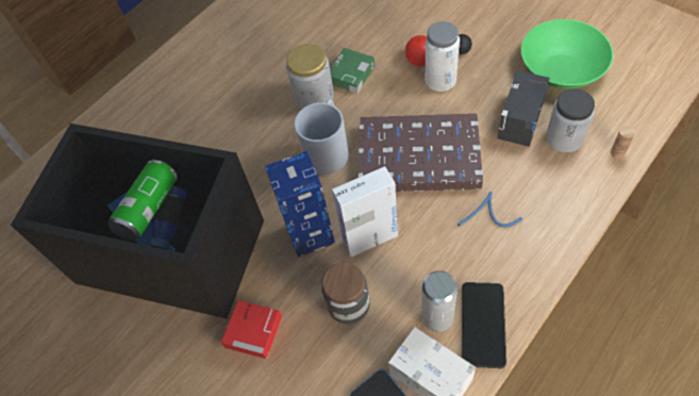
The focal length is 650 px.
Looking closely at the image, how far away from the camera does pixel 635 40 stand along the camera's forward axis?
1.38 meters

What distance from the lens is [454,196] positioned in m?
1.22

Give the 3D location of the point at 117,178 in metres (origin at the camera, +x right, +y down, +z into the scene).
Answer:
(-0.426, -0.036, 1.207)

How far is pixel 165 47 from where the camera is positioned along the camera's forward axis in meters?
1.49

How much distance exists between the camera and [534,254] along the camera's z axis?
1141mm

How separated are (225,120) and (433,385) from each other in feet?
2.31

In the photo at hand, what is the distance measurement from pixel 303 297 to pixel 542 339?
0.97 metres

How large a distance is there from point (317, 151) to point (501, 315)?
438mm

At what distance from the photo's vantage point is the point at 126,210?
3.294ft

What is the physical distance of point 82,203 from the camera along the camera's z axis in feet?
3.78

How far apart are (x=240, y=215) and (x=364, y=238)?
21.6cm

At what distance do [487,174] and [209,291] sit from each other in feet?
1.84

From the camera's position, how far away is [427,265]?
114.9 centimetres

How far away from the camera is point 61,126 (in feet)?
7.96

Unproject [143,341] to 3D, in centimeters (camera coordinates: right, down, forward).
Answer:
(-35.5, 24.6, 112.4)

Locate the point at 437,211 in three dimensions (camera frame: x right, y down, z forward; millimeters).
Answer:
(163, 25, 1205)

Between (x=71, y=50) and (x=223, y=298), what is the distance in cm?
168.4

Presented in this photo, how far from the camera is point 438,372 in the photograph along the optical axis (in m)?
0.98
